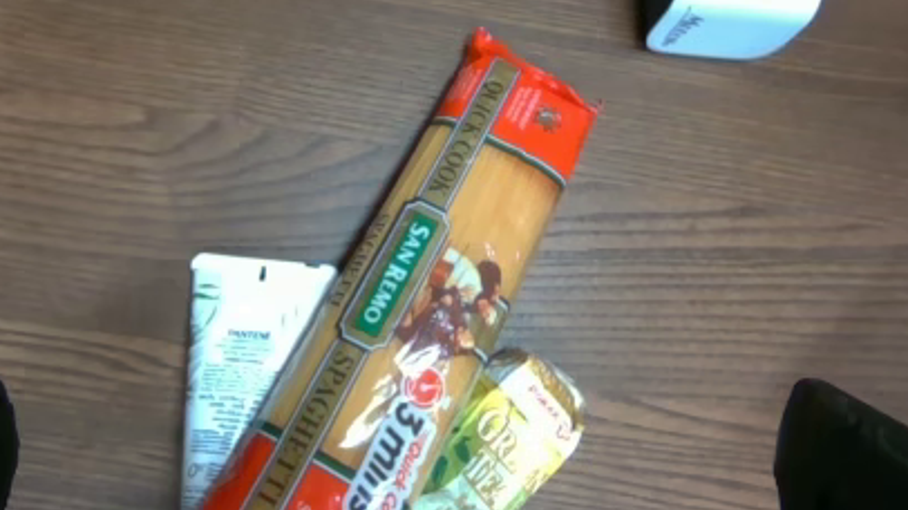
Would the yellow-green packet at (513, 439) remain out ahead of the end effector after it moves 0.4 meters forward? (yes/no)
no

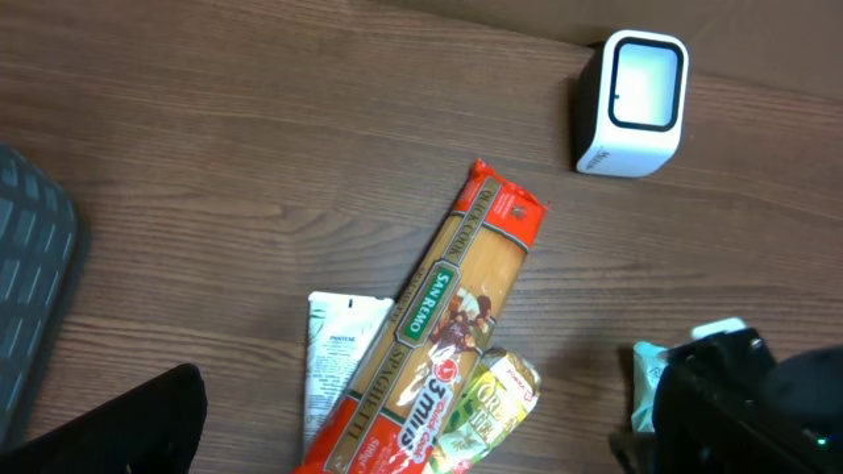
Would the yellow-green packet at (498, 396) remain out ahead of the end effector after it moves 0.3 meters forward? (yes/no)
no

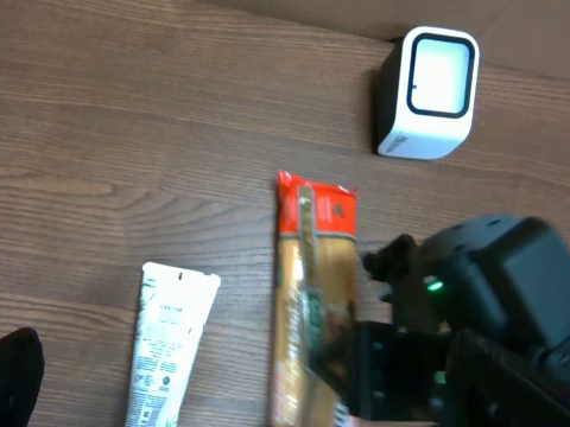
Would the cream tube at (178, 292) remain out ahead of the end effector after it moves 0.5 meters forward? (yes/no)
no

